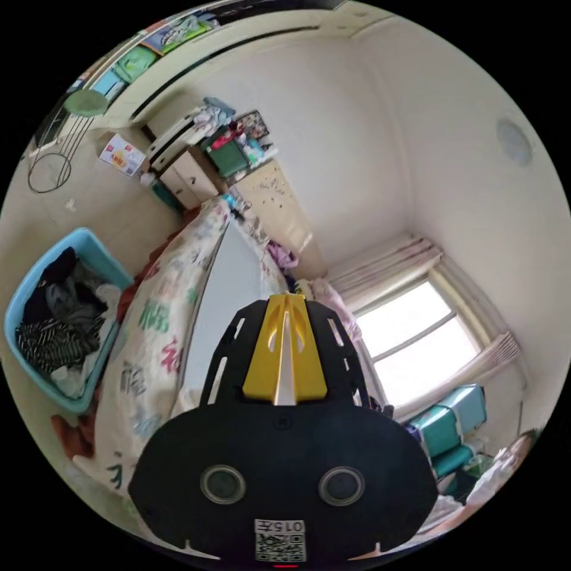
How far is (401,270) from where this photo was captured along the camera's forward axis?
210.0cm

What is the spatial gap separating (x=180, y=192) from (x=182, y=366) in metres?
1.462

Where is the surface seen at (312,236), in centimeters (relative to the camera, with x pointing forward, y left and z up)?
(236.0, -37.5, 79.6)

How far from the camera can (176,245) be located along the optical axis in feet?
1.990

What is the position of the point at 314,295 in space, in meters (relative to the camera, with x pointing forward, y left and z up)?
(1.926, -0.318, -0.054)

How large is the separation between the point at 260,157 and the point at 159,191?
100.6 cm

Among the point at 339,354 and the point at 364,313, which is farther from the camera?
the point at 364,313

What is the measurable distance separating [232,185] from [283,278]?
1.212 metres

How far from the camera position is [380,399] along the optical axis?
1448 mm

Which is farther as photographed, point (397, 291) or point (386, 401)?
point (397, 291)

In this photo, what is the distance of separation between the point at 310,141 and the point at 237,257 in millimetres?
1633

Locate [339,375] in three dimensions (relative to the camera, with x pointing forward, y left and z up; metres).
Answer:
(0.065, -0.023, -0.037)

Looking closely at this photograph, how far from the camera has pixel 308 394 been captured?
60mm

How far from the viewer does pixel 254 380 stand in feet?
0.211

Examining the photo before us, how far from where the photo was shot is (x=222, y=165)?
123.6cm

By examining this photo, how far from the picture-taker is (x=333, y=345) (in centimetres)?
7.9

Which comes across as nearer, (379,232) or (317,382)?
(317,382)

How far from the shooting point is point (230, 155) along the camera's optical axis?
1175mm

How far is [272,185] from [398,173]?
181.3 centimetres

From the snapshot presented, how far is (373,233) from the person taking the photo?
2.438 meters

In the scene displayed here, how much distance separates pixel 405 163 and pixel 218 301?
2768mm

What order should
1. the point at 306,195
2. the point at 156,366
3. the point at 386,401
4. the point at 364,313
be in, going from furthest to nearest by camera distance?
the point at 364,313 > the point at 306,195 > the point at 386,401 > the point at 156,366

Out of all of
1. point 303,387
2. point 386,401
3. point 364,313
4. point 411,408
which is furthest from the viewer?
point 364,313
